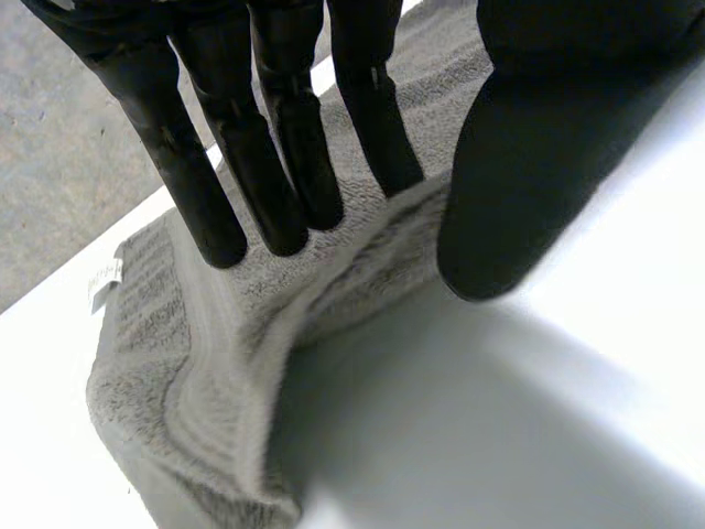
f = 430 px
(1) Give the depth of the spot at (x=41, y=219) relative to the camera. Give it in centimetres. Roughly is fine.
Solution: 57
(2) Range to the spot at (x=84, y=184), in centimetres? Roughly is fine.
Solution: 58
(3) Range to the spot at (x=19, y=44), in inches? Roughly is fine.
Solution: 20
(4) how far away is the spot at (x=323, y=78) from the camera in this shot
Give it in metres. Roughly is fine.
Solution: 0.58
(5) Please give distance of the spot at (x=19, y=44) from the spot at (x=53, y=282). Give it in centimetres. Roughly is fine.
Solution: 28
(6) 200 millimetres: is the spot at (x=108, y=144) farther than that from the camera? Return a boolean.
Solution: True
